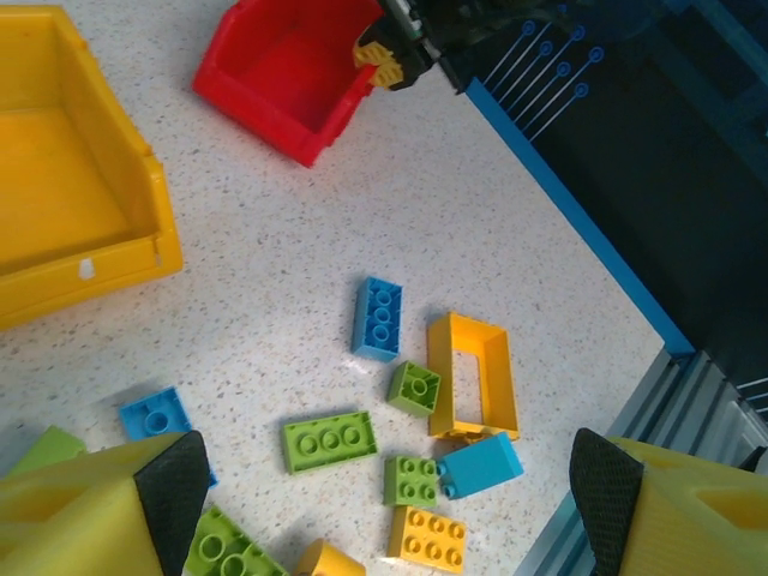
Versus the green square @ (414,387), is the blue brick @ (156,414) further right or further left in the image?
left
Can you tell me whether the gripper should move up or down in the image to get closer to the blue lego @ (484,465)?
down
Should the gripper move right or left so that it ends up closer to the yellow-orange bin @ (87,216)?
left
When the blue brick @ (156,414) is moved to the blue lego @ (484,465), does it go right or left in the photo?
right
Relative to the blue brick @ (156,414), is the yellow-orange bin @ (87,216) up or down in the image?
up
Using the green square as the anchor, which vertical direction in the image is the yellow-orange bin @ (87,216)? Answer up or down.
up
